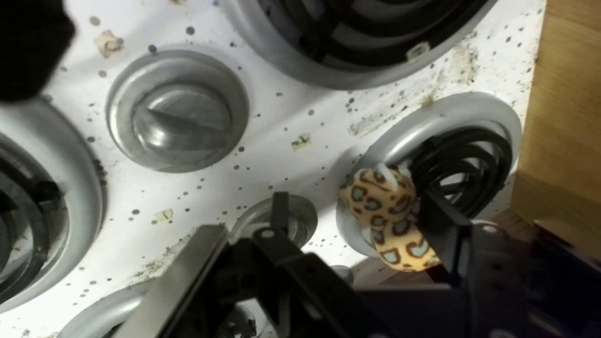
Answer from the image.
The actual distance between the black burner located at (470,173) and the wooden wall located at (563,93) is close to 2.5 in.
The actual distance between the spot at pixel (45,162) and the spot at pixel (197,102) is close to 2.3 in.
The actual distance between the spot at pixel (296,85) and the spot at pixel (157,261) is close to 4.8 in.
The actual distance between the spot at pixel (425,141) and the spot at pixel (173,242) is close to 5.8 in.
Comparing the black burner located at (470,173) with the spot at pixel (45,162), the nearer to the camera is the spot at pixel (45,162).
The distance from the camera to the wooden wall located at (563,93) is 7.5 in.
